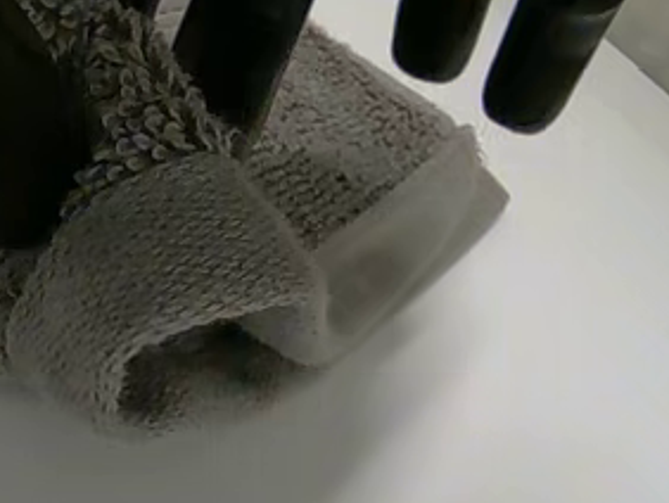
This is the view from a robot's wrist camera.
### Which is at a greater distance from the camera, the spot at (665, 312) or the spot at (485, 366)?
The spot at (665, 312)

### What's the z-distance of the spot at (641, 247) from the camera?
48.1 cm

### From this vantage point, how far off is the spot at (563, 262)?
44.2 cm

### How far into the scene is the spot at (373, 34), counting from the camera?
47.4 cm

### how far between the spot at (641, 247) and the spot at (665, 312)
3.7 cm

### Tell me the depth offset from the spot at (553, 437) to the spot at (606, 288).
7.7 cm

